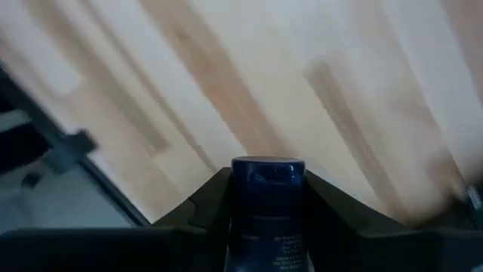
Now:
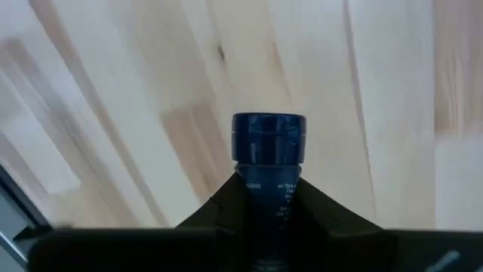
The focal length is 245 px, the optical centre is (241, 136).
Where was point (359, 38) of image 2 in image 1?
out of view
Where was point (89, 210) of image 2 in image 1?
[95, 105]
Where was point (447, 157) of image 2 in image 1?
out of view
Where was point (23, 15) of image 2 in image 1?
out of view
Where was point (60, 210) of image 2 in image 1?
[72, 113]
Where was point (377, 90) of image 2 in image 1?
out of view
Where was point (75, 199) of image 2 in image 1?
[82, 96]
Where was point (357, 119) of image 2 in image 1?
out of view
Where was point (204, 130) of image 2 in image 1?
out of view
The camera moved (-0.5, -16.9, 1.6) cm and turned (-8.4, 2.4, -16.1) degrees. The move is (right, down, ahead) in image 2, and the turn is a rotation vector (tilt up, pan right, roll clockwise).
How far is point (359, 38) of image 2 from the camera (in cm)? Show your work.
Same point in image 1: out of view, so can't triangulate
Estimated depth ≈ 14.2 cm
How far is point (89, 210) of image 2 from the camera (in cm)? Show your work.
Same point in image 1: (95, 105)
Lens distortion: small
Corrected for the turn = (95, 105) rotated by (8.4, -2.4, 16.1) degrees = (95, 22)
Disparity in y = 22 - 210 = -188 px
Pixels from centre = 22 - 136 = -114 px
Depth = (focal length * move down - pixels from centre * move ahead) / disparity = (245 * (-16.9) - (-114) * 1.6) / (-188) = (-4140.5 - (-182.4)) / (-188) = -3958.1 / (-188) = 21.1 cm
